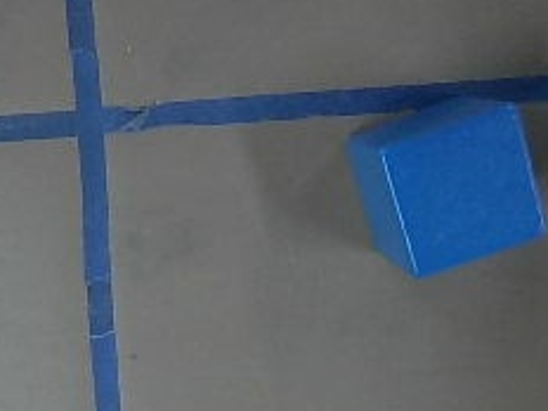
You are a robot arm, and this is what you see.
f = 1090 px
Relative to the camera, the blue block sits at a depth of 14.8 inches.
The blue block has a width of 2.3 inches.
